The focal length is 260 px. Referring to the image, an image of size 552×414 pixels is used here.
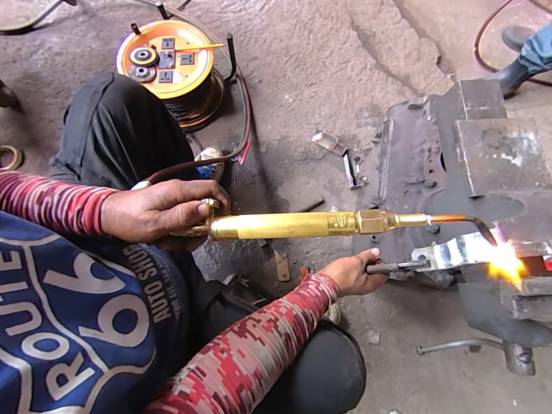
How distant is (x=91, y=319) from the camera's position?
0.793 ft

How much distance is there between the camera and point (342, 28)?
1.095 metres

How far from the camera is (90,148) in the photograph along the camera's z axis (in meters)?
0.432

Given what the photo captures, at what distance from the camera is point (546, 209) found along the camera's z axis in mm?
324

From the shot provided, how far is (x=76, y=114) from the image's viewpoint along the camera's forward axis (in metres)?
0.432

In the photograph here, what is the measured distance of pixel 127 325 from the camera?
10.57 inches

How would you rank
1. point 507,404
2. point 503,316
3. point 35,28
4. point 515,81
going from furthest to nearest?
point 35,28
point 515,81
point 507,404
point 503,316

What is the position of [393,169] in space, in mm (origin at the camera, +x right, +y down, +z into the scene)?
(290, -92, 644)

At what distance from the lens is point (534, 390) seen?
0.790m

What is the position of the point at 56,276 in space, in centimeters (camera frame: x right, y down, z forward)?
(-19.8, 6.2, 23.6)

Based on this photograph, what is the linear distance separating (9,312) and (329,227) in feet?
0.895

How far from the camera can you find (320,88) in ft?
3.331

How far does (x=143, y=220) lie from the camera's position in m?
0.271

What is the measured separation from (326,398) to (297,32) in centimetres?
122.9

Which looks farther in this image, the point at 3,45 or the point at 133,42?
the point at 3,45

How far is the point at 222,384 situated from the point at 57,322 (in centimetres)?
17.1

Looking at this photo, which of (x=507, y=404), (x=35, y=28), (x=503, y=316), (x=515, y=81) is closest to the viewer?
(x=503, y=316)

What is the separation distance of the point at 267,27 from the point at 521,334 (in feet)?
4.063

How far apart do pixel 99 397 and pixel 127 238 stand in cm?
14.3

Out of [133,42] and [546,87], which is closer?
[133,42]

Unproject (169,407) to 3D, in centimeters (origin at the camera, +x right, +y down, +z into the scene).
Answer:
(-9.9, 18.6, 24.2)

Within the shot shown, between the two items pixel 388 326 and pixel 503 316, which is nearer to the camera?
pixel 503 316

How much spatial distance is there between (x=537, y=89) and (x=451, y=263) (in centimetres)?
120.9
